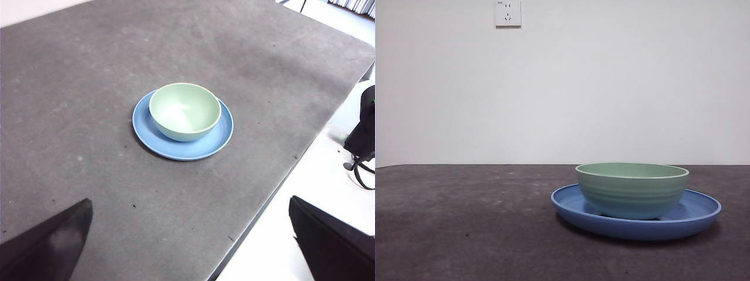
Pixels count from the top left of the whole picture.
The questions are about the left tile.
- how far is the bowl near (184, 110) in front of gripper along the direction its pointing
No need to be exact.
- 44cm
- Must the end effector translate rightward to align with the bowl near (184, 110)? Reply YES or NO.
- NO
